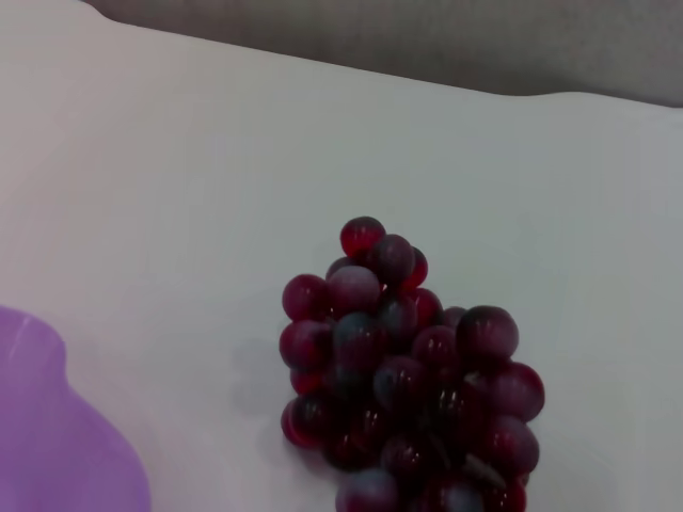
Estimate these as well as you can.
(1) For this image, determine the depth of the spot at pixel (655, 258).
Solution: roughly 33.2 cm
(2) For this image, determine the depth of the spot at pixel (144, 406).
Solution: roughly 25.9 cm
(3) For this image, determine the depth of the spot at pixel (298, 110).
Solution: roughly 43.4 cm
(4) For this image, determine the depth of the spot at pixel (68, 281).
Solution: roughly 31.1 cm
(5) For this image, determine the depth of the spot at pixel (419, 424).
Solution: roughly 20.2 cm
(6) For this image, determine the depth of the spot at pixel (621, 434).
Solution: roughly 25.4 cm
